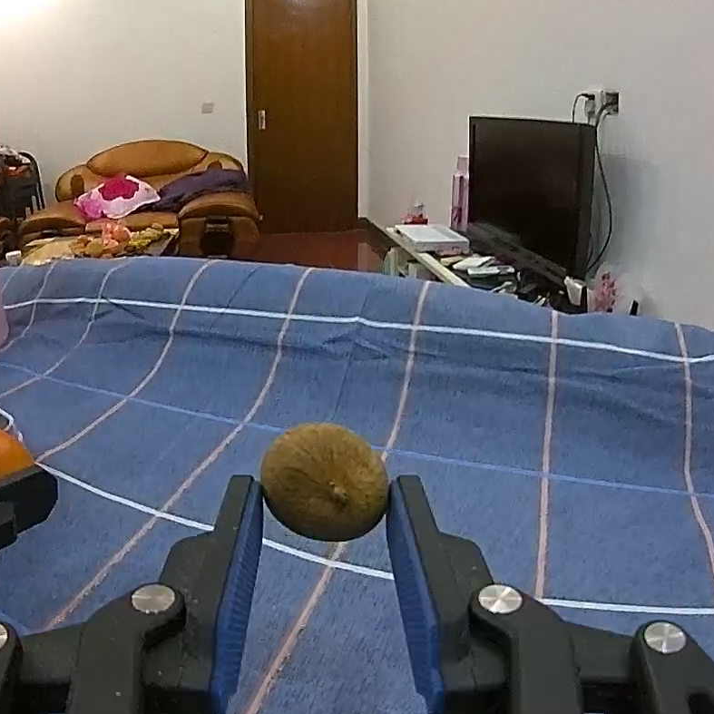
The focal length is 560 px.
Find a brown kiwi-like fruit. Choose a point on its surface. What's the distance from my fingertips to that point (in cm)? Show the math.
Where the fingertips would meet: pixel (324, 500), depth ≈ 12.9 cm
Brown kiwi-like fruit: pixel (325, 483), depth ≈ 11.3 cm
Forward = object depth - fingertip depth = 11.3 - 12.9 = -1.6 cm
Right of the fingertips ≈ 0.0 cm
Down from the fingertips ≈ -0.8 cm
Total distance = √(forward² + right² + down²) = √((-1.6)² + 0.0² + (-0.8)²) = 1.8 cm
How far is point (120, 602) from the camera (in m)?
0.074
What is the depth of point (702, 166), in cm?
104.8
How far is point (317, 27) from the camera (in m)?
3.870
